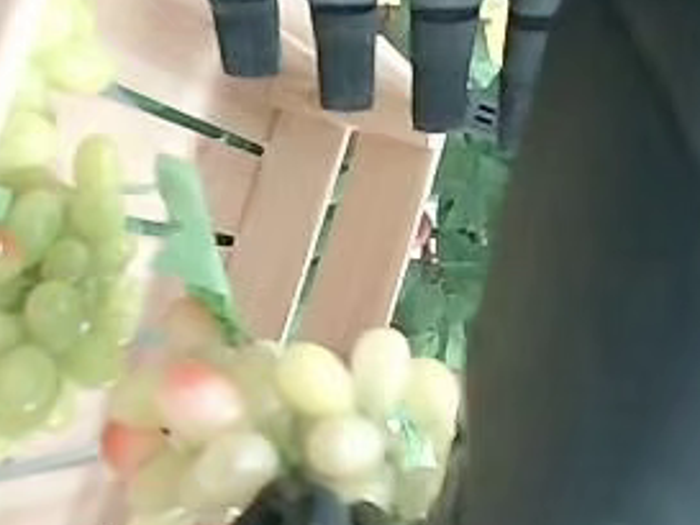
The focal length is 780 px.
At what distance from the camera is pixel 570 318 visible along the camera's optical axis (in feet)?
0.216

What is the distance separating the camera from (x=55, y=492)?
1.612 feet

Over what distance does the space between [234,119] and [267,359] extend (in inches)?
11.87

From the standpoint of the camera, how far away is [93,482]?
523 millimetres

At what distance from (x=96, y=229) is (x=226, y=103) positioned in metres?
0.226

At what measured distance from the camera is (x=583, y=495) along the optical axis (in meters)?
0.071

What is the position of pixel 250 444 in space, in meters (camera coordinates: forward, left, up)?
(0.221, 0.027, -0.049)

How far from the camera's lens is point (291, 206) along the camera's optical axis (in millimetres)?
526

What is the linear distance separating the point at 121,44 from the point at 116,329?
0.596 ft

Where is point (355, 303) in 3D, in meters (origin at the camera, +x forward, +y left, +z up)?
(0.502, -0.004, -0.024)

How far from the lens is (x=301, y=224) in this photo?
1.709 ft

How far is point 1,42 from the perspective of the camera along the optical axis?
20.2cm

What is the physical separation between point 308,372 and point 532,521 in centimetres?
15.0

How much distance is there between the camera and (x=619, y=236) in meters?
0.059

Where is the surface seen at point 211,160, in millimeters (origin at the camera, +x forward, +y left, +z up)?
(493, 86, 66)

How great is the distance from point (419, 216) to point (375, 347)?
257mm

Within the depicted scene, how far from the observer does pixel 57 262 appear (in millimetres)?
271
